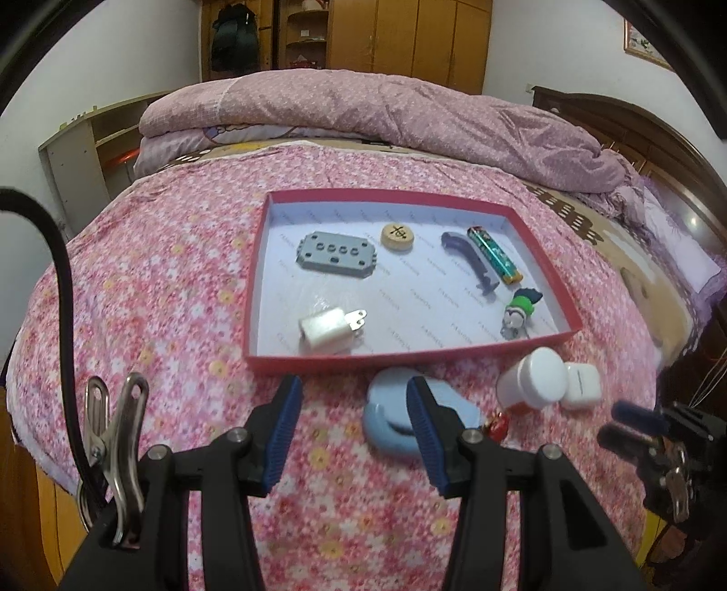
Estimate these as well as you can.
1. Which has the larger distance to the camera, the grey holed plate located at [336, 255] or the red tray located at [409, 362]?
The grey holed plate
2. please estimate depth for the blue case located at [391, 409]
Approximately 15.9 cm
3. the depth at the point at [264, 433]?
Approximately 8.0 cm
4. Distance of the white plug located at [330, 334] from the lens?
Approximately 17.1 cm
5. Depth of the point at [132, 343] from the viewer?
Approximately 16.1 cm
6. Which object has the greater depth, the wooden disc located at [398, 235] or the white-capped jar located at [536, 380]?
The wooden disc
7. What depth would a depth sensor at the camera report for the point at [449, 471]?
Approximately 6.6 cm
